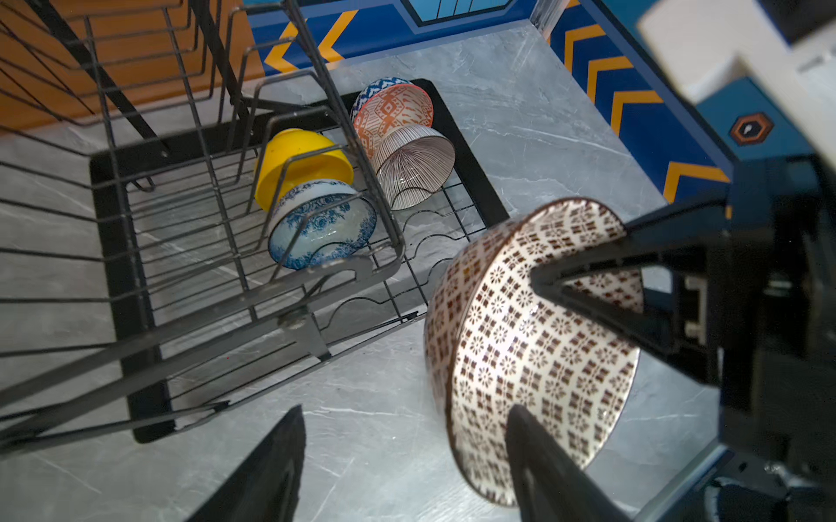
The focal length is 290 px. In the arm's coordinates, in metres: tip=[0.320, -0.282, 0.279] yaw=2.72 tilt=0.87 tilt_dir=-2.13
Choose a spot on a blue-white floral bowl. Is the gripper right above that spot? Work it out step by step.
Blue-white floral bowl: pixel (379, 85)
Where the gripper would land: (366, 395)
Offset right in the picture ≈ -0.008 m, ignoring height (the point only appears right of the landing spot because of the viewpoint)
Offset up in the picture ≈ 0.311 m
Picture right, in the arm's axes = (cos(yaw), sin(yaw)) = (cos(2.72), sin(2.72)) = (-0.912, 0.409)
Picture up, in the arm's axes = (-sin(yaw), cos(yaw)) = (-0.409, -0.912)
Move = offset right · picture right + offset up · picture up = -0.008 · (-0.912, 0.409) + 0.311 · (-0.409, -0.912) = (-0.120, -0.287) m
New position = tip + move = (0.320, -0.282) + (-0.120, -0.287) = (0.200, -0.569) m
Length of the move = √((-0.120)² + (-0.287)²) = 0.311 m
Lined up (within 0.02 m)? 0.311 ≥ 0.02, so no
